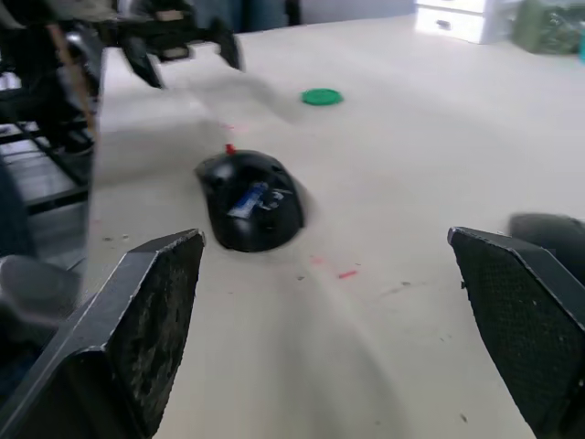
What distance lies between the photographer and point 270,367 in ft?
0.533

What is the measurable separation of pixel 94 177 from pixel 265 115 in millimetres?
189

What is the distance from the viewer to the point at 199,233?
0.101 m

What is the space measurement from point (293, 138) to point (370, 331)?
0.743 feet

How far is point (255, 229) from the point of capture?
217 mm

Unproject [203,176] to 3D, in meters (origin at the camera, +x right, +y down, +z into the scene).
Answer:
(-0.063, -0.027, 0.252)

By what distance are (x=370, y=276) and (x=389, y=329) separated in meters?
0.037

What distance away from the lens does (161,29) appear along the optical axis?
1.086ft

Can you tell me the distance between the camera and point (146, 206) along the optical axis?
0.275 m

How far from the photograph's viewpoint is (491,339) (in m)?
0.082

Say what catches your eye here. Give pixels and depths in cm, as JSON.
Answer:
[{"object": "battery", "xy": [248, 198], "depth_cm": 22.2}]

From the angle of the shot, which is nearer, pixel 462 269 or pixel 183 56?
pixel 462 269

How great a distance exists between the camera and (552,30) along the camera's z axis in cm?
55.2

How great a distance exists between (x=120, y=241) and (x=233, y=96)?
27.7cm

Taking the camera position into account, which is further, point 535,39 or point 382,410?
point 535,39

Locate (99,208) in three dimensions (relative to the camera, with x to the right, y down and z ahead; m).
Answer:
(-0.150, -0.004, 0.276)

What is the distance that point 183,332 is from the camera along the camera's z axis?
3.23 inches

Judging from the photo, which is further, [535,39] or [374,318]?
[535,39]
